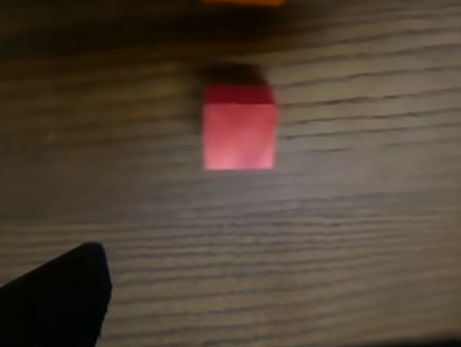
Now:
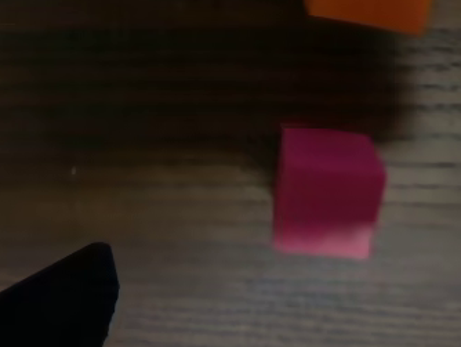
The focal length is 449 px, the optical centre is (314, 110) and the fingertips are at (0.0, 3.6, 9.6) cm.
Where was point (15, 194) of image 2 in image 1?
[9, 160]
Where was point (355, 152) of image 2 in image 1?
[256, 95]
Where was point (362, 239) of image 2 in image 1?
[267, 152]
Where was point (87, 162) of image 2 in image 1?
[61, 130]
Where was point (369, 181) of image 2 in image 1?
[263, 111]
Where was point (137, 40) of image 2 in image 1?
[85, 33]
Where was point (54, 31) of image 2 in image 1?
[23, 32]
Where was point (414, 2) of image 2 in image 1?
out of view
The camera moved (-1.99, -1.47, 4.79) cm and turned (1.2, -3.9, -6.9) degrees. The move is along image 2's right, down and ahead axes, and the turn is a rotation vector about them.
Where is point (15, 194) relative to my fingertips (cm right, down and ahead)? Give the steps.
In image 1: (9, 160)
Lens distortion: small
With the camera's turn undone = (9, 160) rotated by (-1.2, 3.9, 6.9) degrees = (47, 133)
Disparity in y = 133 − 194 = -61 px
Pixels from centre = 133 − 110 = 23 px
Depth = (focal length × move down − pixels from centre × move ahead) / disparity = (449 × (-1.47) − 23 × 4.79) / (-61) = (-660.03 − 110.17) / (-61) = -770.2 / (-61) = 12.6 cm
Right of the camera = (x − centre x) × depth / focal length = (15 − 314) × 12.6 / 449 = -8.4 cm
Down from the camera = (y − centre y) × depth / focal length = (194 − 110) × 12.6 / 449 = 2.4 cm
From the fingertips = (right, down, depth) − fingertips = (-8.4, 2.4, 12.6) − (0.0, 3.6, 9.6) = (-8.4, -1.2, 3.0) cm
Between the fingers? no
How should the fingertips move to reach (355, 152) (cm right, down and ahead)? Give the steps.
In image 1: (256, 95)
Lens distortion: small
With the camera's turn undone = (256, 95) rotated by (-1.2, 3.9, 6.9) degrees = (288, 99)
Disparity in x = 288 − 355 = -67 px
Pixels from centre = 288 − 314 = -26 px
Depth = (focal length × move right − pixels from centre × move ahead) / disparity = (449 × (-1.99) − (-26) × 4.79) / (-67) = (-893.51 − (-124.54)) / (-67) = -768.97 / (-67) = 11.5 cm
Right of the camera = (x − centre x) × depth / focal length = (355 − 314) × 11.5 / 449 = 1.1 cm
Down from the camera = (y − centre y) × depth / focal length = (152 − 110) × 11.5 / 449 = 1.1 cm
From the fingertips = (right, down, depth) − fingertips = (1.1, 1.1, 11.5) − (0.0, 3.6, 9.6) = (1.1, -2.5, 1.9) cm
Between the fingers? no
